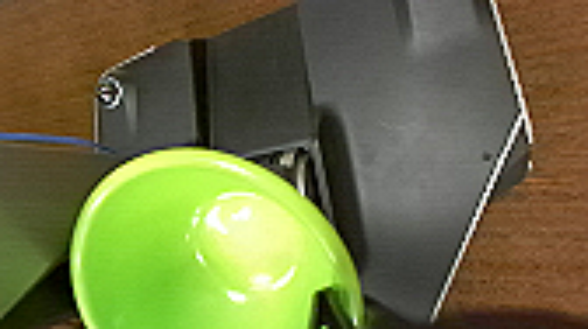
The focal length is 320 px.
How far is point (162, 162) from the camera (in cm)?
12.1
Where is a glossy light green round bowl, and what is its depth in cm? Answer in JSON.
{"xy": [208, 250], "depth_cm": 16.7}
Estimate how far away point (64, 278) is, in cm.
17.1
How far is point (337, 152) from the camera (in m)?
0.399
